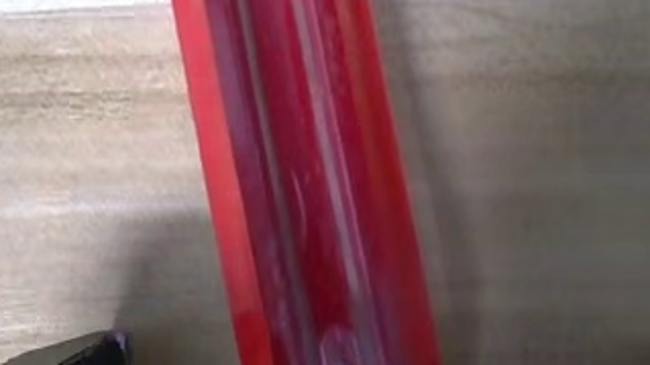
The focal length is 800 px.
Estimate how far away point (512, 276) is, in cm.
10.7
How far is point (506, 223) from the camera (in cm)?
10.7
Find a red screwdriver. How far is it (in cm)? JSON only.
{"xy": [312, 233], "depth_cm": 9.0}
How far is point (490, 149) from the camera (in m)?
0.107
